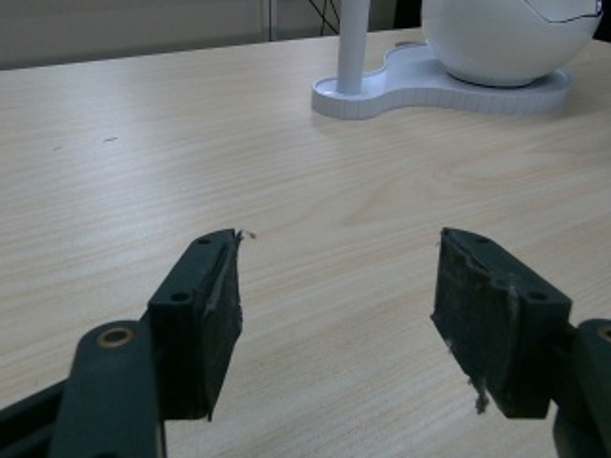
(1) is the surface at 552,321 closer than 4 inches to the camera
Yes or no?
Solution: Yes.
(2) camera to the surface at 184,331 distance pls
Use inches.
Solution: Around 2.8 inches.
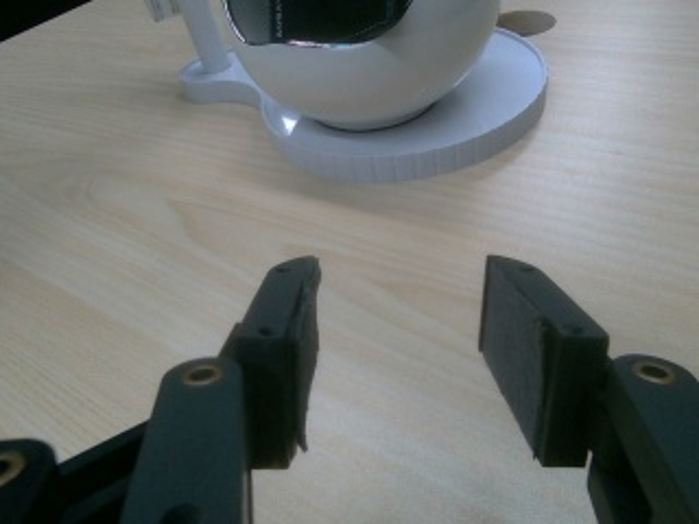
(3) is the surface at 153,182 closer than 14 inches to the camera
Yes or no?
Solution: Yes.
(4) camera to the surface at 287,483 distance pls
Use inches.
Solution: Around 5.7 inches.
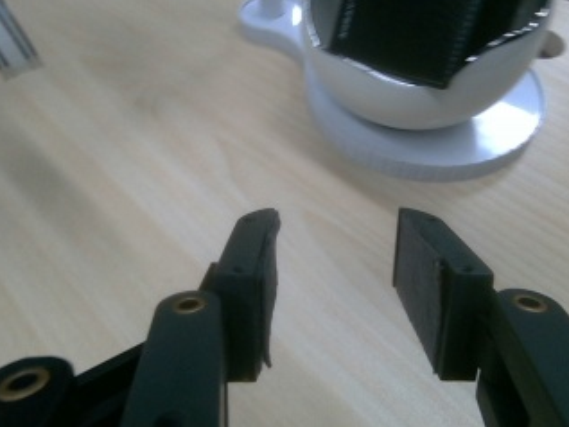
(5) is the surface at 255,291 closer than 5 inches to the camera
Yes or no?
Solution: Yes.
(6) camera to the surface at 257,83 distance pls
Use inches.
Solution: Around 11.8 inches.
